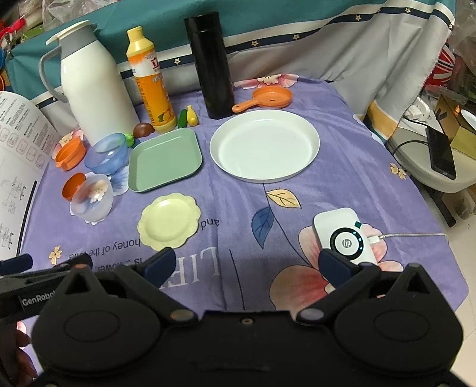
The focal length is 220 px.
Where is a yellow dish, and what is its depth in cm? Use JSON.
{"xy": [167, 222], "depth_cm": 30.2}
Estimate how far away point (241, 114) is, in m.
0.417
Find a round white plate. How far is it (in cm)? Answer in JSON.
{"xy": [265, 145], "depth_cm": 37.9}
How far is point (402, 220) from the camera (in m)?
0.262
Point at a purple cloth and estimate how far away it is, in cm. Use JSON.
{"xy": [223, 269], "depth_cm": 25.4}
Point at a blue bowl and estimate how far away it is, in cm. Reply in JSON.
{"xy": [109, 149], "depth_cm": 42.3}
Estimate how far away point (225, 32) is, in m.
0.358
